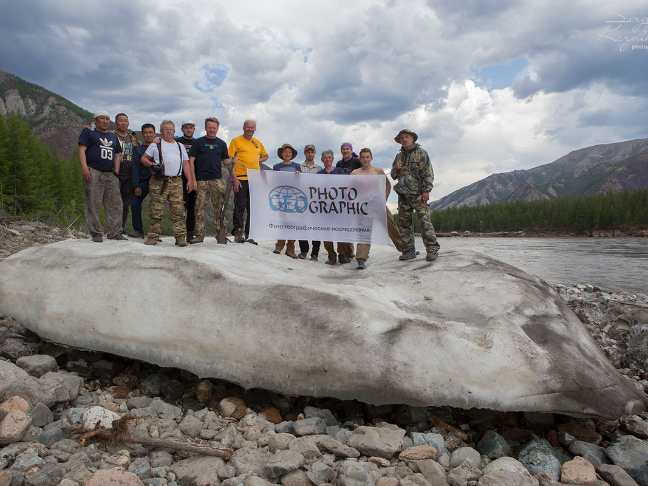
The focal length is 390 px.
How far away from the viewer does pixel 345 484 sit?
110 inches

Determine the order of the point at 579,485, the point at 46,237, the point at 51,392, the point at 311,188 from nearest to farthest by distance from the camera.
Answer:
the point at 579,485 < the point at 51,392 < the point at 311,188 < the point at 46,237

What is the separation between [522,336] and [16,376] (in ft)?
15.9

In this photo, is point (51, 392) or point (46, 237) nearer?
point (51, 392)

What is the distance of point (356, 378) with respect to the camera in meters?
3.75

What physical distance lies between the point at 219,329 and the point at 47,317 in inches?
86.9

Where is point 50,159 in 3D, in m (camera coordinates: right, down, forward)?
(-27.71, -8.46, 39.23)

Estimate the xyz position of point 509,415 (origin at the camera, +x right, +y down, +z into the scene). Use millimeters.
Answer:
(1912, 1776, 3985)

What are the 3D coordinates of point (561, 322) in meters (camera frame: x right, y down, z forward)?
(2.62, 0.87, 4.25)

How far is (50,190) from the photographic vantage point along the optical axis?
35.3m

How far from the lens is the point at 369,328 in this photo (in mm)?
3965

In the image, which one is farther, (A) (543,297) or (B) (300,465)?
(A) (543,297)

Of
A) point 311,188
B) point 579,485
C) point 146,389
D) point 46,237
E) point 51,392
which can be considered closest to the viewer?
point 579,485

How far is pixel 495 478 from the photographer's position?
2878 millimetres

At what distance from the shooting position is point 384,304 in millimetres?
4431

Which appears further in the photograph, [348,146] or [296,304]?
[348,146]

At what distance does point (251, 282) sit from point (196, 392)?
135 centimetres

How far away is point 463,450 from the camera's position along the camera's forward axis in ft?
11.0

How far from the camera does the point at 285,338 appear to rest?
400cm

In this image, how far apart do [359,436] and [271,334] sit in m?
1.29

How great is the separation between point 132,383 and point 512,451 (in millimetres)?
4073

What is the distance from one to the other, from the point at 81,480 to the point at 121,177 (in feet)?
21.1

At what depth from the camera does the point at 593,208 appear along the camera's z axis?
67631 millimetres
